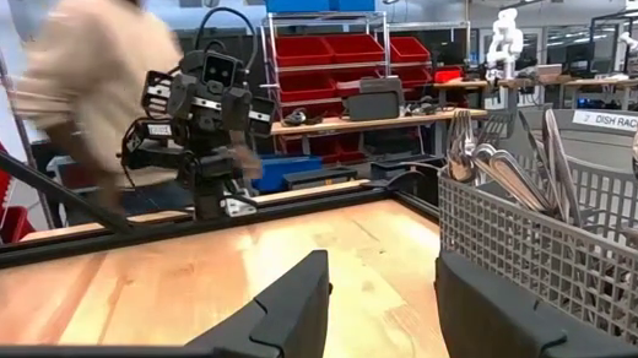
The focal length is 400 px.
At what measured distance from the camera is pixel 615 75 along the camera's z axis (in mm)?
5156

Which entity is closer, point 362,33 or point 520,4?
point 362,33

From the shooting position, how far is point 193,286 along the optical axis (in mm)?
534

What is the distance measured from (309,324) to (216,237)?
0.66 m

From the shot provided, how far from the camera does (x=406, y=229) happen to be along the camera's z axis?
0.66m

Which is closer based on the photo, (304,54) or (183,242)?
(183,242)

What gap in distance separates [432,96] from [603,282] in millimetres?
3970

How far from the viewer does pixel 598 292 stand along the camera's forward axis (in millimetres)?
268

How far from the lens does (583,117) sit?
358 millimetres

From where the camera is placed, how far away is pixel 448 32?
4.90 m

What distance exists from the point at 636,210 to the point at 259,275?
1.416 ft

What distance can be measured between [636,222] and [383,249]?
33.1 centimetres

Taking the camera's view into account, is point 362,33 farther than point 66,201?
Yes

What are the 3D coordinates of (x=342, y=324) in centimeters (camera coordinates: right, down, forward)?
(2.6, 15.5, 41.6)

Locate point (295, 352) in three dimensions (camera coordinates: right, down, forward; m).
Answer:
(-0.004, 0.029, 0.066)

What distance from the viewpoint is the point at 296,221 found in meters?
0.76

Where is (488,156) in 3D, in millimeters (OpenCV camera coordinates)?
(153, -20, 350)

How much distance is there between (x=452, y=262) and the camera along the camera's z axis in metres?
0.10

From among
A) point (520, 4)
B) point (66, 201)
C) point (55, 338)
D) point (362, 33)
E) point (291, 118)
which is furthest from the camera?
point (520, 4)

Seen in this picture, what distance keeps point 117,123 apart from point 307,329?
951 mm

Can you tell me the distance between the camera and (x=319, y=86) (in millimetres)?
3951

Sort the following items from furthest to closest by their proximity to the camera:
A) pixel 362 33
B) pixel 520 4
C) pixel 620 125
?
pixel 520 4
pixel 362 33
pixel 620 125

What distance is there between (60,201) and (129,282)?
8.83 inches
